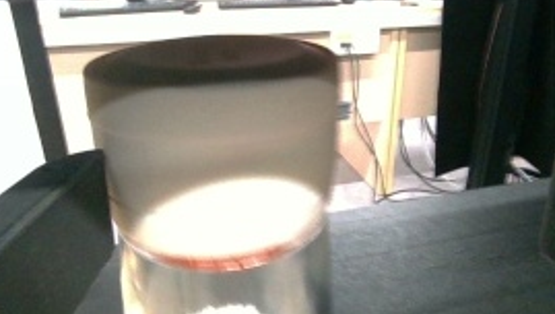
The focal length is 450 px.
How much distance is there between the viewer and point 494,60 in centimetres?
125.8

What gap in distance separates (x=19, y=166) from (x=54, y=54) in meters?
0.328

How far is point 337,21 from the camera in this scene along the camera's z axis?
4.518ft

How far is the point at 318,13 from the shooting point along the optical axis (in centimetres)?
135.6

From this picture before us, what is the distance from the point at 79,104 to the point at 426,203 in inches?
43.86

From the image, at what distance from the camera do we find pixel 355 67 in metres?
1.476

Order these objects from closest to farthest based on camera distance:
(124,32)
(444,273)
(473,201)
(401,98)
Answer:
1. (444,273)
2. (473,201)
3. (124,32)
4. (401,98)

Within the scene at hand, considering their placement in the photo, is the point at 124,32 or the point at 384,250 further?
the point at 124,32

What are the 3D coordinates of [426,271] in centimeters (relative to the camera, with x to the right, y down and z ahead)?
(7.7, 5.9, 23.4)

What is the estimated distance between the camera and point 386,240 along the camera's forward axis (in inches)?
10.21

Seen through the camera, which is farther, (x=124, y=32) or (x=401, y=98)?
(x=401, y=98)

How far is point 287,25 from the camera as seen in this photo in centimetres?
133.1

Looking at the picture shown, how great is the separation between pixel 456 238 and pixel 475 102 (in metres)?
1.245

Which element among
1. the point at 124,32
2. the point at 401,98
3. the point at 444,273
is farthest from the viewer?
the point at 401,98

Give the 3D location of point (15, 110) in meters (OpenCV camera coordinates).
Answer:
(-0.681, -0.121, 1.152)

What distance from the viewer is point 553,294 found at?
0.712ft

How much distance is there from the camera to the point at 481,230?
10.58 inches

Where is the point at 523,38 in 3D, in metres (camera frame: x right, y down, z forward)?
(0.661, -0.320, 1.187)

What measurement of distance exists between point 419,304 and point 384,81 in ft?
4.591

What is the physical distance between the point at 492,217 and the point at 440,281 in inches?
3.11

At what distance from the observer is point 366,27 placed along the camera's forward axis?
55.36 inches

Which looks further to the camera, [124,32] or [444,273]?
[124,32]

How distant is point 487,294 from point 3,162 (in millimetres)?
1292
